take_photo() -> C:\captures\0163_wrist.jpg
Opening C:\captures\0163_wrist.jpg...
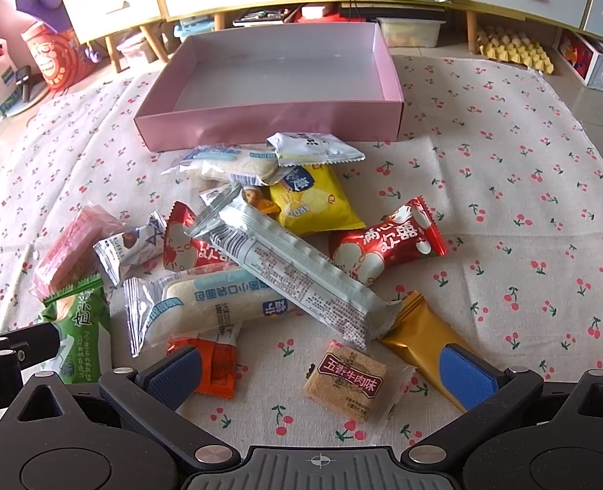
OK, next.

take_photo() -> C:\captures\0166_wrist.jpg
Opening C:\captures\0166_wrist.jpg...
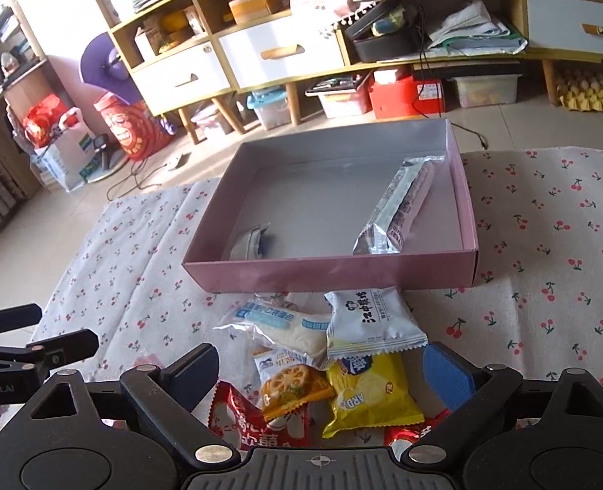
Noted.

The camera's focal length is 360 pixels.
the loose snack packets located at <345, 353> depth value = 219 millimeters.
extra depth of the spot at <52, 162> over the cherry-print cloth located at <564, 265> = 1271 millimeters.
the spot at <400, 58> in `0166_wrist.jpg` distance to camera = 926 millimeters.
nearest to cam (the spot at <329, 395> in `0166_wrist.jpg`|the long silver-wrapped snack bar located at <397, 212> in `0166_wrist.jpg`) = The spot at <329, 395> in `0166_wrist.jpg`.
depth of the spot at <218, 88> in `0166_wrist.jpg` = 1156 millimeters.
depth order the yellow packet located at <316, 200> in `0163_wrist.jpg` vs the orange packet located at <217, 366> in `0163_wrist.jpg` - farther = The yellow packet.
